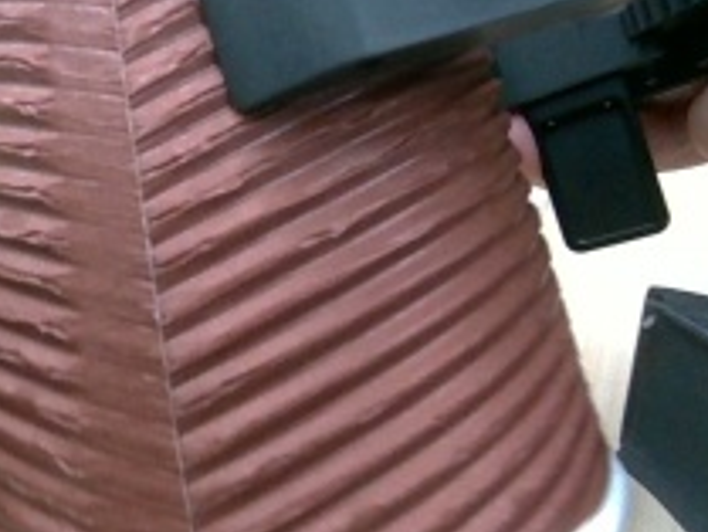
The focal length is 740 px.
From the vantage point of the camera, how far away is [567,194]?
13.2cm

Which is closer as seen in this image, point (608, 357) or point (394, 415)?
point (394, 415)

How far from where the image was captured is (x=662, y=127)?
13.6 cm

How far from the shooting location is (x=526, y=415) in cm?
7.5

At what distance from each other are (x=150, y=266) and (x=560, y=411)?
0.143 ft

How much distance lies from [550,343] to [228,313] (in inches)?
1.38

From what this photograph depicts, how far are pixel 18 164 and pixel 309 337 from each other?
3.1 centimetres

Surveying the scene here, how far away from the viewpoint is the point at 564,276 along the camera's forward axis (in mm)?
283

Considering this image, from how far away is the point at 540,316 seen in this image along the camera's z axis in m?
0.079

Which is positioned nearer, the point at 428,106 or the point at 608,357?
the point at 428,106

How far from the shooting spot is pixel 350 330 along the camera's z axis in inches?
2.60

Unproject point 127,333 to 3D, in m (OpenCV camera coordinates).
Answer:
(-0.020, 0.006, 0.063)

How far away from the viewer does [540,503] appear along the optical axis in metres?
0.074

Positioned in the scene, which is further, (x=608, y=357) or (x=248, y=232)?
(x=608, y=357)

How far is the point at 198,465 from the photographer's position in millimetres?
63

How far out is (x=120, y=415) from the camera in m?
0.064

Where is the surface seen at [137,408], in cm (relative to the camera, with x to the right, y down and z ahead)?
(-1.9, 1.3, 6.4)

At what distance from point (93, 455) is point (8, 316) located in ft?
0.052

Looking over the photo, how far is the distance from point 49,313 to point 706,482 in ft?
0.275

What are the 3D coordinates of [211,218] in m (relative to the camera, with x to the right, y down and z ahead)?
(-0.012, -0.004, 0.061)
